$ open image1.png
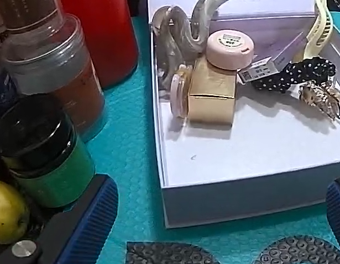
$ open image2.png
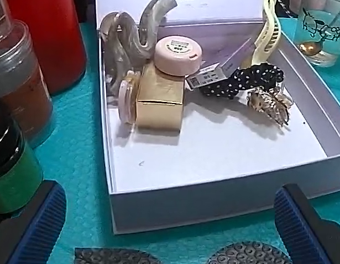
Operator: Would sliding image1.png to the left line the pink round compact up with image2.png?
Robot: Yes
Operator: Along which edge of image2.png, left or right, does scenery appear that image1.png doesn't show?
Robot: Right
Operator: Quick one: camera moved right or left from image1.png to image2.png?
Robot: Right
